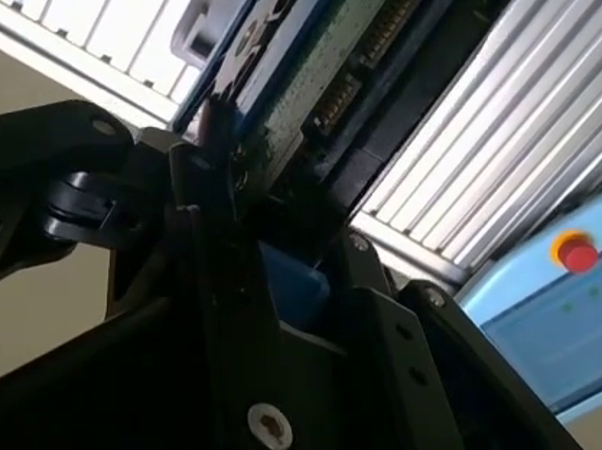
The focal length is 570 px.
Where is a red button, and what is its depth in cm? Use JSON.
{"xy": [578, 254], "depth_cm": 48.4}
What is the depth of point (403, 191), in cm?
52.8
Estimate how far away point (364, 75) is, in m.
0.11
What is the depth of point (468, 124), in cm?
50.0
